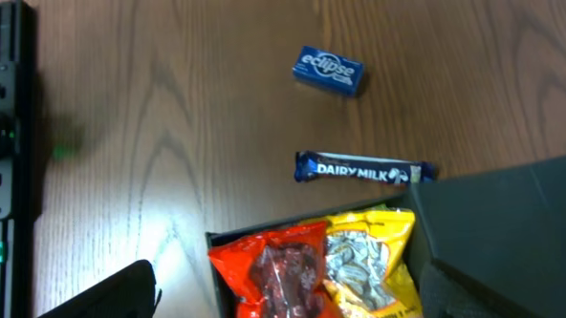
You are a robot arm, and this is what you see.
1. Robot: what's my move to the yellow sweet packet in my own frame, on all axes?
0.076 m to the right, then 0.138 m down, then 0.137 m forward
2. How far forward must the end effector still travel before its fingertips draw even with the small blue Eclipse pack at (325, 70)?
0.306 m
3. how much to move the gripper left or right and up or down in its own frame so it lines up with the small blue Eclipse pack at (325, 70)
0.047 m to the right, then 0.027 m up
